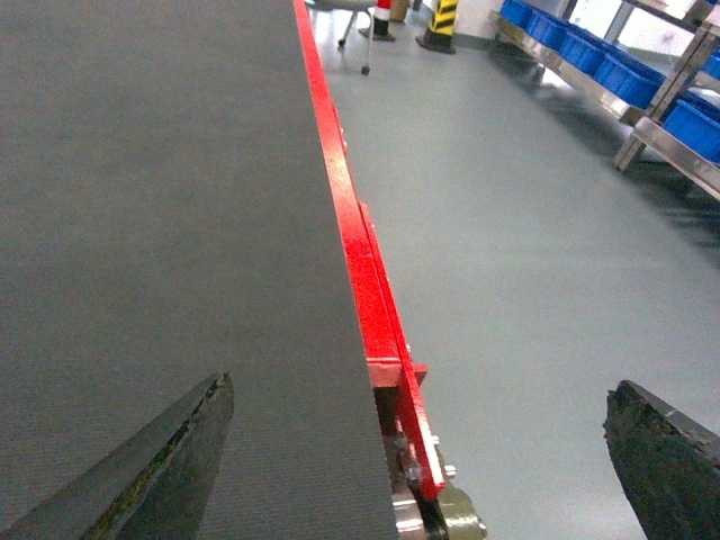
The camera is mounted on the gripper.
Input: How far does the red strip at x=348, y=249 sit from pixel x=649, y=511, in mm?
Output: 400 mm
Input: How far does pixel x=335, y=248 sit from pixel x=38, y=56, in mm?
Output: 549 mm
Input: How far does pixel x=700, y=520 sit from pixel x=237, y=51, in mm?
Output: 910 mm
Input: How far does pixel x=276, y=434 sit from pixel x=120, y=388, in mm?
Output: 110 mm
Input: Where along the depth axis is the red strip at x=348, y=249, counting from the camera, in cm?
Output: 47 cm
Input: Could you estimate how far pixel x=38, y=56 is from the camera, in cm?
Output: 64 cm
